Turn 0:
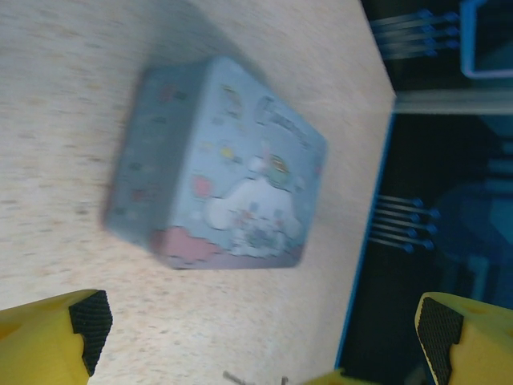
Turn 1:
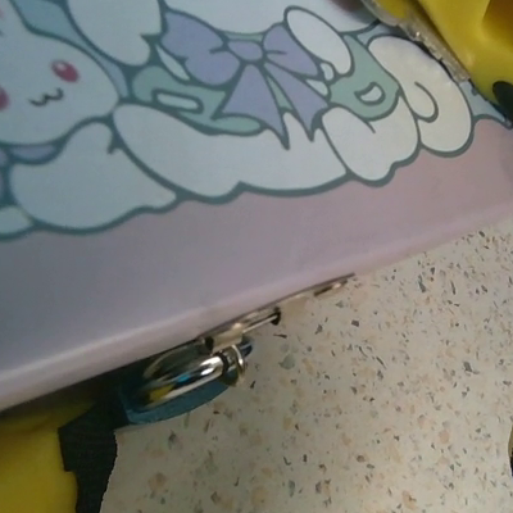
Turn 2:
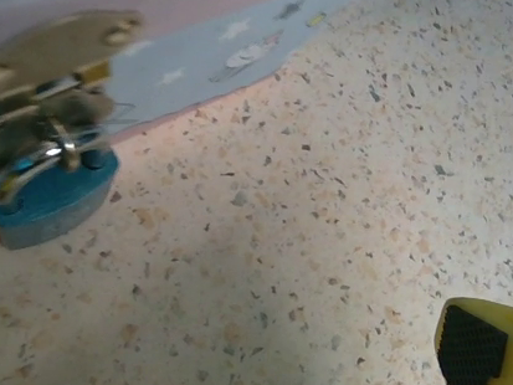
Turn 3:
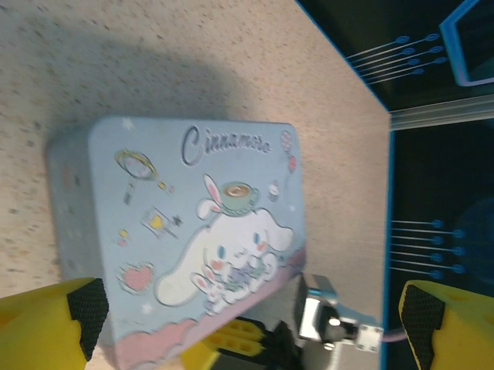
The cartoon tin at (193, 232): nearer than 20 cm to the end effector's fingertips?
Yep
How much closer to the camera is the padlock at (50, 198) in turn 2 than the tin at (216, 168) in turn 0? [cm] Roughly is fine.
10 cm
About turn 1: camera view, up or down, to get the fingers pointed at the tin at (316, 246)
Up
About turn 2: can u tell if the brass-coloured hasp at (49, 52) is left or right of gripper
Left
